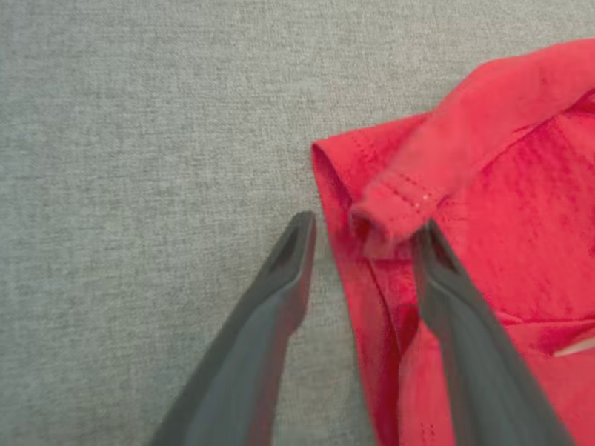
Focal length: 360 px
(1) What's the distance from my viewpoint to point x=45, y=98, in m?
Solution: approx. 0.124 meters
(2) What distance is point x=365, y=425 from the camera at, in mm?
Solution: approx. 117 millimeters
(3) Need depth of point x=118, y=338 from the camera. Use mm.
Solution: approx. 113 millimeters
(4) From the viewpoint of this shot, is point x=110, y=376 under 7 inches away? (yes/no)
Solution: yes
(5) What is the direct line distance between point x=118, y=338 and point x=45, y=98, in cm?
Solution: approx. 7.9 centimeters
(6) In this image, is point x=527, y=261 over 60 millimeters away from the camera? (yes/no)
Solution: yes
